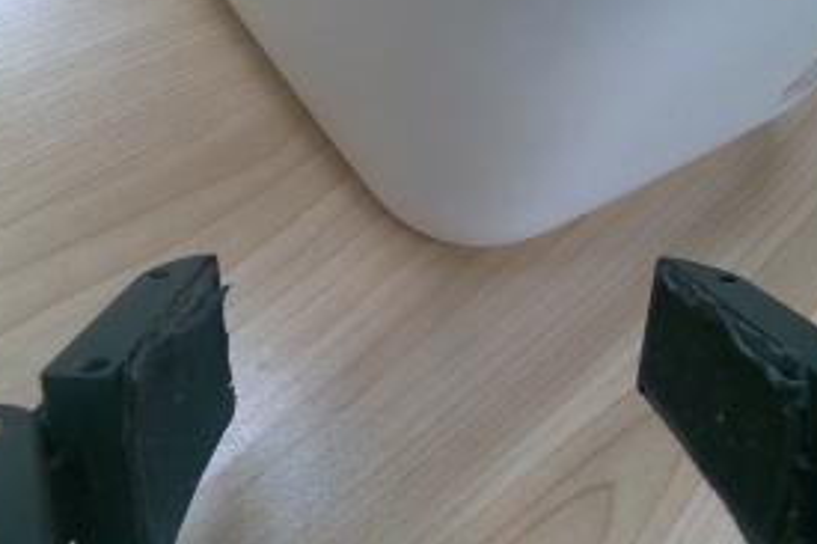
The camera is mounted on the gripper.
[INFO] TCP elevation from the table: 5.1 centimeters
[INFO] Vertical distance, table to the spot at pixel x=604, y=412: 0.0 centimeters
